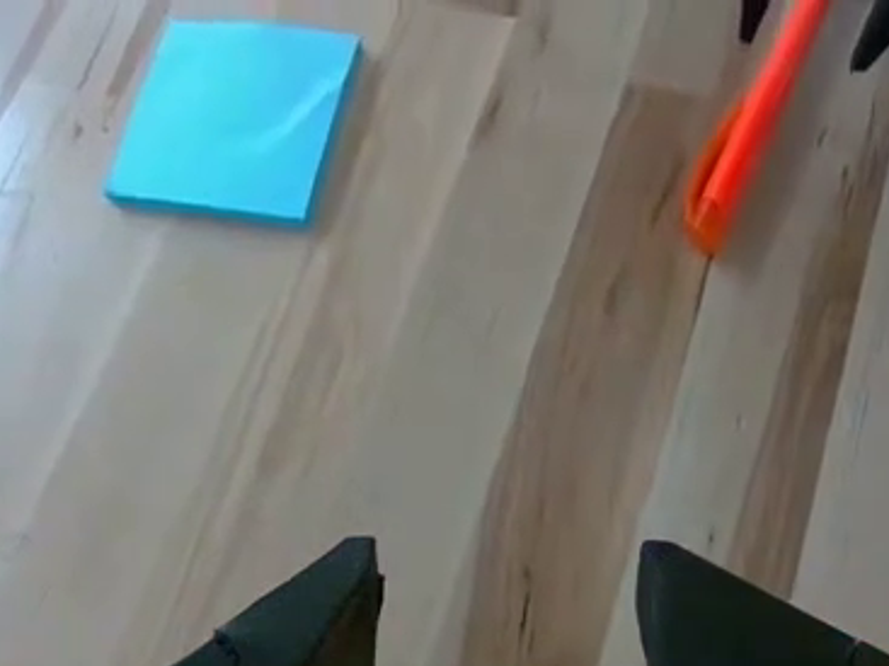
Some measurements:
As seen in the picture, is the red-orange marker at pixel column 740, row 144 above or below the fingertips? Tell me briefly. In the picture, the red-orange marker at pixel column 740, row 144 is above the fingertips.
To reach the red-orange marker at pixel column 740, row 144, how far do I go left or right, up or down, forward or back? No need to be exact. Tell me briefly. Approximately 80 mm right, 60 mm up and 167 mm forward.
